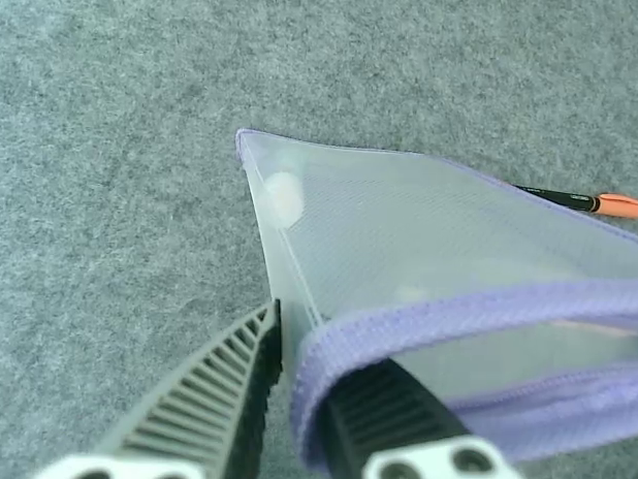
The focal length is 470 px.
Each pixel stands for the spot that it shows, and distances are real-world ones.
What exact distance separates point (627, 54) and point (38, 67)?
1.374 ft

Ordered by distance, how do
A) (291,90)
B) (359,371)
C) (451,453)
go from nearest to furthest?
(451,453), (359,371), (291,90)

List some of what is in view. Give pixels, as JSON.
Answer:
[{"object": "pouch", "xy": [424, 251]}]

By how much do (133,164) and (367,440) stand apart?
223mm

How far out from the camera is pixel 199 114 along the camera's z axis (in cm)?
27.3

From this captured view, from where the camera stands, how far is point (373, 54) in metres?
0.309

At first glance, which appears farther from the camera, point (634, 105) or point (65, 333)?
point (634, 105)

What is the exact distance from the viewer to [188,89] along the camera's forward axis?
0.895 feet

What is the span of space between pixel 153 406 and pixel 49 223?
0.638 feet

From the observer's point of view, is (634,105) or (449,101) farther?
(634,105)

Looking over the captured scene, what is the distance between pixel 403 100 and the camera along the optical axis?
1.021ft

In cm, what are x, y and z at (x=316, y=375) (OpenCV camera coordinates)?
(-0.1, 2.9, 9.9)

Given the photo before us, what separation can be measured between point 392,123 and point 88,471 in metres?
0.274

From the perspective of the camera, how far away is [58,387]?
23.8 centimetres

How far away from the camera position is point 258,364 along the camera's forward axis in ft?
0.354

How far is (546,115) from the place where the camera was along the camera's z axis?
34.3 centimetres

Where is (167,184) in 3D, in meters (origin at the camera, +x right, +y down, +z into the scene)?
(-0.085, -0.031, 0.264)

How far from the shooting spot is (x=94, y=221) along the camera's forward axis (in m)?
0.252
